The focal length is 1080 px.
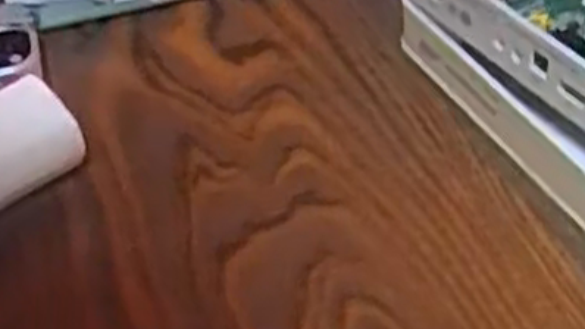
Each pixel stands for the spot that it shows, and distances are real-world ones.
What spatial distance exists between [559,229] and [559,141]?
0.100 ft

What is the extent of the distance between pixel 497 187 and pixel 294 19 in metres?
0.131

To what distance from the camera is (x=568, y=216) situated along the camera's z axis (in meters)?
0.367

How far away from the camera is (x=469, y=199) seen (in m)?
0.381

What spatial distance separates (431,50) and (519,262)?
9.7 cm

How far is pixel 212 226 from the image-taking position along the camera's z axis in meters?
0.387

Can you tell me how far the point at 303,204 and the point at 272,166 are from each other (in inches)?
0.88

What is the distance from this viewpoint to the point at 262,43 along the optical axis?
1.475ft

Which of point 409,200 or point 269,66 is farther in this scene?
point 269,66

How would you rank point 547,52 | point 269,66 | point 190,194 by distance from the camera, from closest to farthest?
1. point 547,52
2. point 190,194
3. point 269,66

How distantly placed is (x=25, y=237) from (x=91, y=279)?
1.27 inches

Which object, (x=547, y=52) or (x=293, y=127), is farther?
(x=293, y=127)

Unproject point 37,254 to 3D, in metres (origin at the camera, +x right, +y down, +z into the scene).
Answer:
(-0.088, 0.031, 0.387)

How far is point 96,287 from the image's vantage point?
37.7 cm

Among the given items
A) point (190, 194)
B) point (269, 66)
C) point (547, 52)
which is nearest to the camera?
point (547, 52)

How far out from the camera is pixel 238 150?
40.8 cm

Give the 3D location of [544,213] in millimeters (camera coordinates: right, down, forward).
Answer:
(88, 17, 371)

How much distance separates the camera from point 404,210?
384 mm

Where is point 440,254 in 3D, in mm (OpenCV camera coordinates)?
(50, 31, 364)

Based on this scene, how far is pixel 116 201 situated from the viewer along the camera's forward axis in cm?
40.4

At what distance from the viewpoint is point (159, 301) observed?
36.9 cm

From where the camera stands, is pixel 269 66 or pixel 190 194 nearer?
pixel 190 194

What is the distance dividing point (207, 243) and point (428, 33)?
0.115 metres
